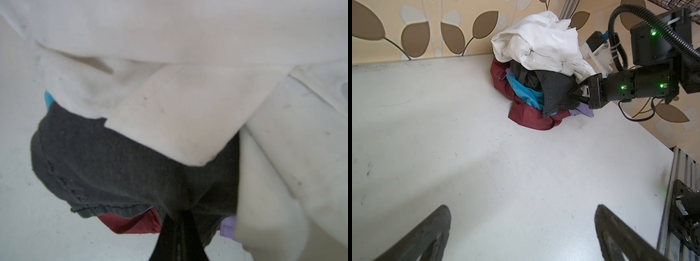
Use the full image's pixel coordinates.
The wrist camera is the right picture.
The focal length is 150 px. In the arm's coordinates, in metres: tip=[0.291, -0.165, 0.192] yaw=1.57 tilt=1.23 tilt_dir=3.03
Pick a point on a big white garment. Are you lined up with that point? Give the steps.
Big white garment: at (536, 45)
Going straight down, the gripper lands at: (487, 249)
Error right in the picture ≈ 0.045 m
Error up in the picture ≈ 0.371 m
Picture right, in the arm's axes = (cos(yaw), sin(yaw)) = (cos(1.57), sin(1.57)) = (0.001, 1.000)
Picture up, in the arm's axes = (-sin(yaw), cos(yaw)) = (-1.000, 0.001)
Move = error right × picture right + error up × picture up = 0.045 × (0.001, 1.000) + 0.371 × (-1.000, 0.001) = (-0.371, 0.045) m
Goal = tip + move = (0.291, -0.165) + (-0.371, 0.045) = (-0.080, -0.120) m
Length of the move = √((-0.371)² + 0.045²) = 0.374 m
Lined up (within 0.02 m)? 0.374 ≥ 0.02, so no
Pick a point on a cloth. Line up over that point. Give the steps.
Cloth: at (554, 90)
Going straight down, the gripper lands at: (487, 249)
Error right in the picture ≈ 0.116 m
Error up in the picture ≈ 0.303 m
Picture right, in the arm's axes = (cos(yaw), sin(yaw)) = (cos(1.57), sin(1.57)) = (0.001, 1.000)
Picture up, in the arm's axes = (-sin(yaw), cos(yaw)) = (-1.000, 0.001)
Move = error right × picture right + error up × picture up = 0.116 × (0.001, 1.000) + 0.303 × (-1.000, 0.001) = (-0.303, 0.116) m
Goal = tip + move = (0.291, -0.165) + (-0.303, 0.116) = (-0.012, -0.049) m
Length of the move = √((-0.303)² + 0.116²) = 0.324 m
Lined up before moving (within 0.02 m)? 0.324 ≥ 0.02, so no
